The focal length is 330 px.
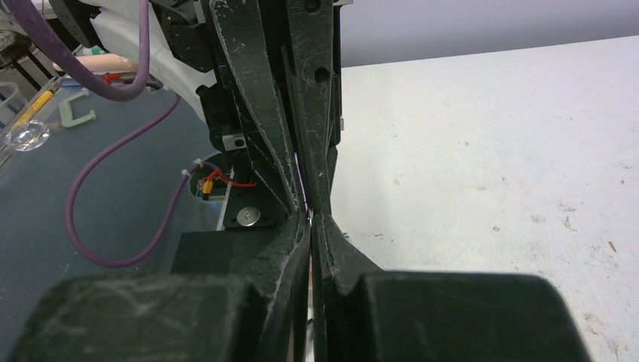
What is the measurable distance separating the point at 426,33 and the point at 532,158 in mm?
323

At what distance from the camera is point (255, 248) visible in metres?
0.39

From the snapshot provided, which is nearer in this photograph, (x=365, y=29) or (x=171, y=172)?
(x=171, y=172)

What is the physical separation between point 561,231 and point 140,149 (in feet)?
1.97

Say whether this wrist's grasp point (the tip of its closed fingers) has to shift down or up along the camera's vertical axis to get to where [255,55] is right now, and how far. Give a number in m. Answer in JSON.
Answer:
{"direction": "up", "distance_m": 0.077}

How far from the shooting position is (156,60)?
38.4 centimetres

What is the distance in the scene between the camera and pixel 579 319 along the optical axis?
0.30 meters

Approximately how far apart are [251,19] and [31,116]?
0.74 metres

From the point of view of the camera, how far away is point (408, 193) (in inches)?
16.26

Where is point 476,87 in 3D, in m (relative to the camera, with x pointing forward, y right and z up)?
(0.531, 0.260, 0.151)

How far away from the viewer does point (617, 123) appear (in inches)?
17.38

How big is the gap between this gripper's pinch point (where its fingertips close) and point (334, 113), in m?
0.08

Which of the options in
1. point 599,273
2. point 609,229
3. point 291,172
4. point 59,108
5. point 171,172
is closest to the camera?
point 291,172

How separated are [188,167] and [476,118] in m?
0.44

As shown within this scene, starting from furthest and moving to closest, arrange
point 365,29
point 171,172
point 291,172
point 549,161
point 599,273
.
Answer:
point 365,29
point 171,172
point 549,161
point 599,273
point 291,172

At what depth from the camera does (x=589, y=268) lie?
0.32m

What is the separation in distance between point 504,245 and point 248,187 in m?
0.32

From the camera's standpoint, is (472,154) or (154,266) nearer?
(154,266)

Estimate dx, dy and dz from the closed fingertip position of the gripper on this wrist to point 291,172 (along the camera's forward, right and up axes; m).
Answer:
(0.004, -0.009, 0.022)

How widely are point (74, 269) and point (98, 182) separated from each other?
0.15m

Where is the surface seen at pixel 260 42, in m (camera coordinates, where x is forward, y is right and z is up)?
(0.152, -0.026, 0.064)

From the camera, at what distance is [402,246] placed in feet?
1.20

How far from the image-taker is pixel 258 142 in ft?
0.62

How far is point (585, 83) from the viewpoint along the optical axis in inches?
19.81

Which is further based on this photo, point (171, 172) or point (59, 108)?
point (59, 108)

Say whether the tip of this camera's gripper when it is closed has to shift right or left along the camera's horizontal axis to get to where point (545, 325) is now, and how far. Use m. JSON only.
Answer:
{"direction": "right", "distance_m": 0.025}

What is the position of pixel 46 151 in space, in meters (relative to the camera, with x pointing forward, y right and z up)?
(0.574, -0.481, 0.050)
